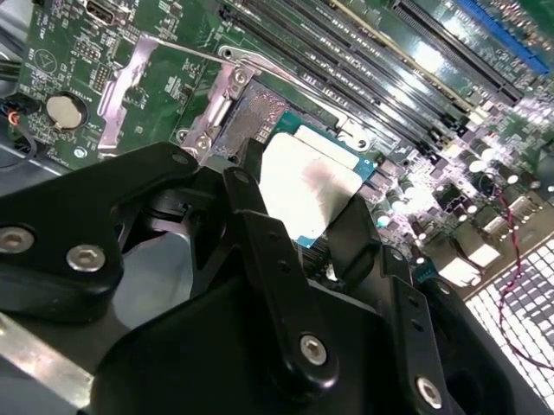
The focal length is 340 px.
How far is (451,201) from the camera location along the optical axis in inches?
8.66

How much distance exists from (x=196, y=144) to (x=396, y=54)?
0.123 meters

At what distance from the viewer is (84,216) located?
71 millimetres

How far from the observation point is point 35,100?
20.3 centimetres

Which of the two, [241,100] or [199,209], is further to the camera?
[241,100]

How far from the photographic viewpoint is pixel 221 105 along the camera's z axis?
193 mm

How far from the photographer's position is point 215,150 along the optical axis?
0.698 feet

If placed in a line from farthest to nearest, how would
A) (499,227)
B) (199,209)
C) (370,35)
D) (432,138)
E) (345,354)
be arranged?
(499,227), (432,138), (370,35), (199,209), (345,354)

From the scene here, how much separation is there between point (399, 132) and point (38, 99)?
0.714 feet

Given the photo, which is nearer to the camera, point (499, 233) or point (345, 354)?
point (345, 354)

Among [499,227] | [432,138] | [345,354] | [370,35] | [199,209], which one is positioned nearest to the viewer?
[345,354]

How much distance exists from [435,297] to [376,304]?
0.084 ft

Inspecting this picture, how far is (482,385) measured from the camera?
0.290 ft

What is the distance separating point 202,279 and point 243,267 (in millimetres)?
23

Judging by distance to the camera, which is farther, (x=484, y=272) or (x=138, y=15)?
(x=484, y=272)

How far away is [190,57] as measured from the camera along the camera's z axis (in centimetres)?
18.8

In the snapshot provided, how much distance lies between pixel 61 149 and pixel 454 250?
10.50 inches

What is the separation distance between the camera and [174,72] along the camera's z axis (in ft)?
0.632

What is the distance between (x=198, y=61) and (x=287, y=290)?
6.20 inches

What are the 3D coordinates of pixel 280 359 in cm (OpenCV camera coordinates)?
(0.1, 2.7, 6.1)

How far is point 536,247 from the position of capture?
0.674ft

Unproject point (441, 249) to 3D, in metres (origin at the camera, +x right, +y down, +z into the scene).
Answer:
(0.116, 0.031, 0.238)

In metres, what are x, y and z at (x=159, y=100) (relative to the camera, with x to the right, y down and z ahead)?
(-0.068, -0.061, 0.201)
